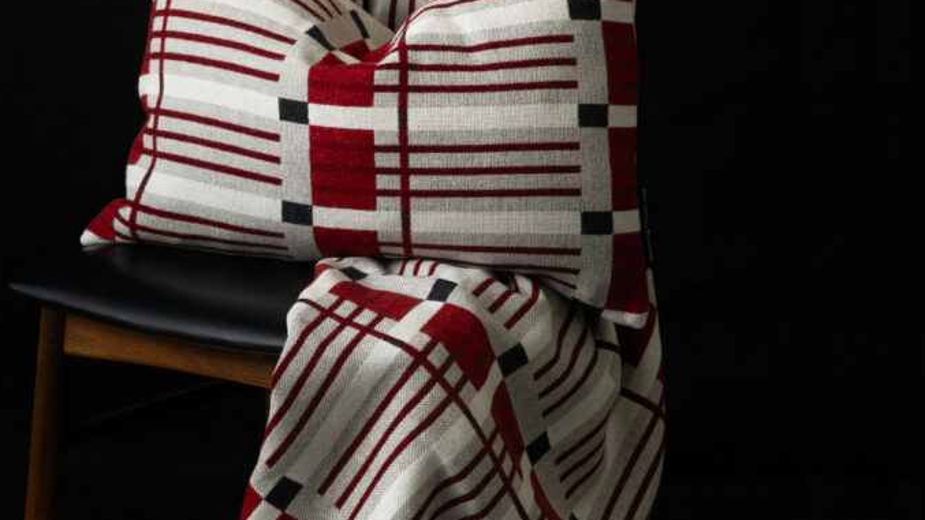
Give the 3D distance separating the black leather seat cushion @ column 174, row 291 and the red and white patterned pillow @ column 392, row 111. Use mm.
322 mm
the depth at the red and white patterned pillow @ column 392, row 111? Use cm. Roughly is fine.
273 cm
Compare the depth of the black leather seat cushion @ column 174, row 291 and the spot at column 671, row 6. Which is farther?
The spot at column 671, row 6
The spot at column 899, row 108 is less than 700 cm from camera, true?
Yes
